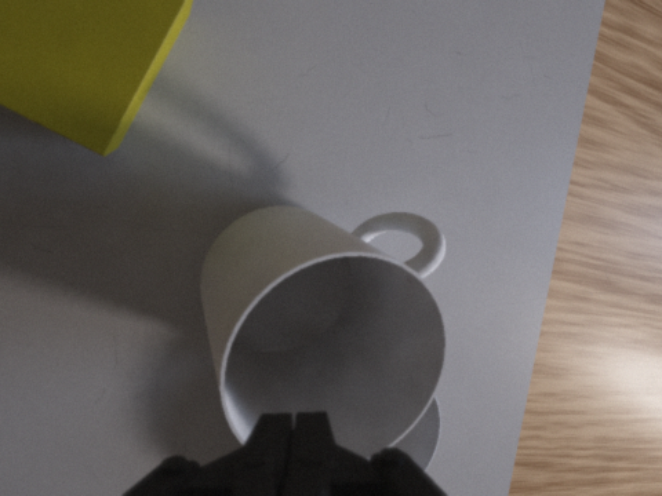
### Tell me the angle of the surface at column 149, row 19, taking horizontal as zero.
~0 deg.

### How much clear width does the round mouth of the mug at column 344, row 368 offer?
~88 mm.

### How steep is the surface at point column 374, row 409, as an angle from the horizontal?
~90 deg.

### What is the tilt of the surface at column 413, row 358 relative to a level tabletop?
~90 deg.

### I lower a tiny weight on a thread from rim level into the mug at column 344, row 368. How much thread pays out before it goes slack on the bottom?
~103 mm.

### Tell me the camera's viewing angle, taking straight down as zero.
~24 deg.

